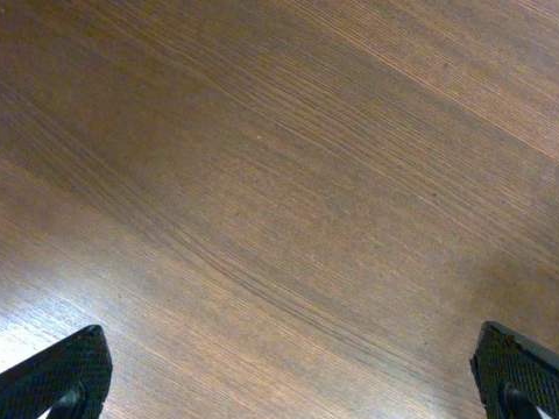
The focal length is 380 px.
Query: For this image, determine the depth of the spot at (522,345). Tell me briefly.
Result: In this image, the depth of the spot at (522,345) is roughly 7.6 cm.
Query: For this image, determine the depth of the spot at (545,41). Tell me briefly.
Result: In this image, the depth of the spot at (545,41) is roughly 36.7 cm.
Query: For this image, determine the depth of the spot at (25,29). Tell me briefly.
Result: In this image, the depth of the spot at (25,29) is roughly 41.2 cm.
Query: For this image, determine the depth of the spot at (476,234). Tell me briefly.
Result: In this image, the depth of the spot at (476,234) is roughly 37.1 cm.
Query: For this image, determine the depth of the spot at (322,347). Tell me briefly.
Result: In this image, the depth of the spot at (322,347) is roughly 38.2 cm.
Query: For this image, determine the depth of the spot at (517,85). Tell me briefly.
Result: In this image, the depth of the spot at (517,85) is roughly 36.9 cm.
